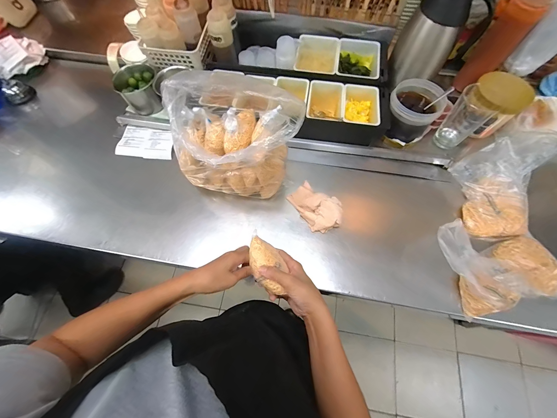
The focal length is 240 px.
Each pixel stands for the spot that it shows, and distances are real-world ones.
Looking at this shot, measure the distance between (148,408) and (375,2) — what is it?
2.793ft

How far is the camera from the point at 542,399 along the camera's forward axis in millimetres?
1171

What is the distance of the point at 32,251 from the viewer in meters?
0.843

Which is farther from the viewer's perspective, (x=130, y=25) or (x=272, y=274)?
(x=130, y=25)

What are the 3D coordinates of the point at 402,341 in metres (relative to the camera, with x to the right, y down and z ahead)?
(0.627, 0.670, 1.205)

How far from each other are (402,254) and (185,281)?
535 millimetres

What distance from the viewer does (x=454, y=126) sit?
63.6 cm

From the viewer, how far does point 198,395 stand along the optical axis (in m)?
0.240

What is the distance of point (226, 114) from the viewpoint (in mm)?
454

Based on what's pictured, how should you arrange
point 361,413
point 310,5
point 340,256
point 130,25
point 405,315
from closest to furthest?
point 361,413, point 340,256, point 310,5, point 130,25, point 405,315

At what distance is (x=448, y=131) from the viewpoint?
0.648 meters

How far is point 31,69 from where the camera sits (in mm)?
765

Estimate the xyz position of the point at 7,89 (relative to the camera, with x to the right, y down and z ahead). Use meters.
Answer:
(-0.831, -0.368, 0.732)

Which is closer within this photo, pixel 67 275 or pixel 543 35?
pixel 543 35

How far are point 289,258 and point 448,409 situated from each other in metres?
1.325

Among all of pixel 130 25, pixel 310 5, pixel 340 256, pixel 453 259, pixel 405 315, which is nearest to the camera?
pixel 453 259

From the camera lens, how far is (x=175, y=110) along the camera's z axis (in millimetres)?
426

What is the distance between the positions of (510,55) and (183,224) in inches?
36.17

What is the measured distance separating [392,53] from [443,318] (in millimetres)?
1244

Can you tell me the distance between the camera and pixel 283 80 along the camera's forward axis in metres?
0.653

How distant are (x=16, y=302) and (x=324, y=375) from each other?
2064 millimetres

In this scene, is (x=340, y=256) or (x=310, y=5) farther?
(x=310, y=5)

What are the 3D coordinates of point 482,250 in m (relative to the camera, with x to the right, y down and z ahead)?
(0.452, 0.092, 0.530)
